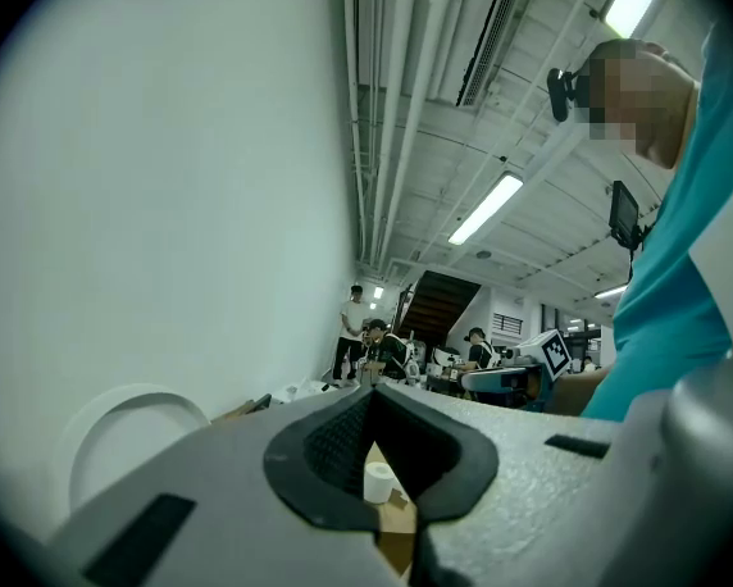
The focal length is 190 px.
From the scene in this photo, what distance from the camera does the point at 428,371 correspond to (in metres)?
3.409

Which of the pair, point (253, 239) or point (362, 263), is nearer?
point (253, 239)

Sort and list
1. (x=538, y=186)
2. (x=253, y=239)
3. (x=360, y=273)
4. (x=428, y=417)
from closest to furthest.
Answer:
(x=428, y=417), (x=253, y=239), (x=538, y=186), (x=360, y=273)

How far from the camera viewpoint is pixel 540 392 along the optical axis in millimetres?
210

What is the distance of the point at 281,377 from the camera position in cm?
126.9

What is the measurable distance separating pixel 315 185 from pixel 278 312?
81.3 cm

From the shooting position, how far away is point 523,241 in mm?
2198

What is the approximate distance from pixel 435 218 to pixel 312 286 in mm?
1855

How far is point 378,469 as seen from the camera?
1.649 ft

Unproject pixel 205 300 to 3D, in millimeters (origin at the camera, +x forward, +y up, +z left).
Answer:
(523, -24, 516)

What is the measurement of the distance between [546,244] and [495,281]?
1.216 m

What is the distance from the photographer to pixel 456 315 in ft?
13.210

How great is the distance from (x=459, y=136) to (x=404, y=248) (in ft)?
6.622

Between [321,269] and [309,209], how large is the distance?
0.613 metres

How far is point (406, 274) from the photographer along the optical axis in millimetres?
3843

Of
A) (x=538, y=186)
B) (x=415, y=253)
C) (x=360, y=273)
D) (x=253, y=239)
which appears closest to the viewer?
(x=253, y=239)

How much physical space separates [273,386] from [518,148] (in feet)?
8.809

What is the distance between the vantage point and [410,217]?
8.258ft

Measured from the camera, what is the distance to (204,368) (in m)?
0.549

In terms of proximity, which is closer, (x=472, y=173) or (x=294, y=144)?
(x=294, y=144)

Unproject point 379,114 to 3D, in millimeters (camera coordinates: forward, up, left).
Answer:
(1107, 1297, -93)

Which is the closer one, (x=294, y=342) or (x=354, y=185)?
(x=294, y=342)

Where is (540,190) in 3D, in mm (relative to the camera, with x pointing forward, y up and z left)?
(1419, 1038, -1746)
